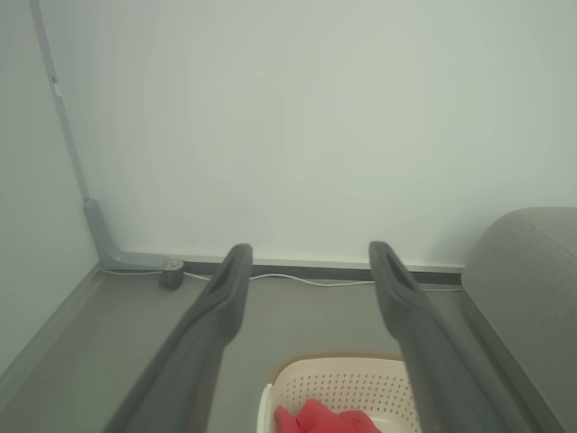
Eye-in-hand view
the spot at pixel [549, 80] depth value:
56.8 centimetres
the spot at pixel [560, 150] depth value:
65.0 centimetres
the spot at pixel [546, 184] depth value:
70.3 centimetres
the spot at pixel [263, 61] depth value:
58.0 centimetres
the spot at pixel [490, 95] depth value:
59.3 centimetres
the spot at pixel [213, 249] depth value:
85.0 centimetres
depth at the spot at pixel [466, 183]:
71.4 centimetres
